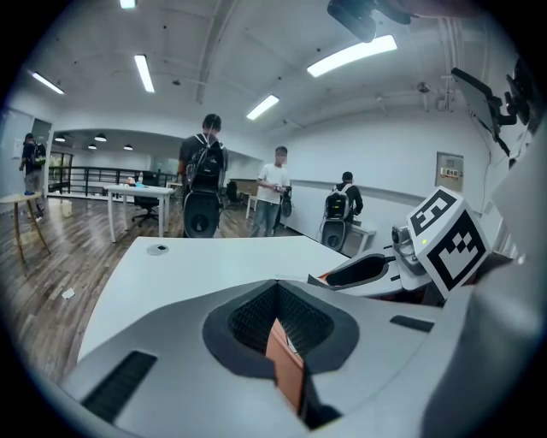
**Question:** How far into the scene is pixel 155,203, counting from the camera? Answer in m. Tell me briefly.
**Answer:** The scene depth at pixel 155,203 is 1.90 m.

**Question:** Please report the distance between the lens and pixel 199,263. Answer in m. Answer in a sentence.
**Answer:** In this image, the depth of pixel 199,263 is roughly 0.31 m.

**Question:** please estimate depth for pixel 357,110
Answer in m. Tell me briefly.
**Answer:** The range from the camera to pixel 357,110 is 2.01 m.

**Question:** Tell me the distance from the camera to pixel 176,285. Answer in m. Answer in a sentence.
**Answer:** From where the picture was taken, pixel 176,285 is about 0.21 m away.

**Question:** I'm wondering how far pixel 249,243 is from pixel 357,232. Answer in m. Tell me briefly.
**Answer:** The straight-line distance between pixel 357,232 and pixel 249,243 is 1.88 m.

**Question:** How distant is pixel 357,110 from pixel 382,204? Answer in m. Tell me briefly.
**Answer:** Pixel 382,204 and pixel 357,110 sit about 2.05 m from each other.

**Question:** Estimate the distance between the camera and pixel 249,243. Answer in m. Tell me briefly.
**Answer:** The camera is separated from pixel 249,243 by 0.51 m.

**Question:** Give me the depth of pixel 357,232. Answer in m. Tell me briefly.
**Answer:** The picture puts pixel 357,232 at a depth of 1.79 m.

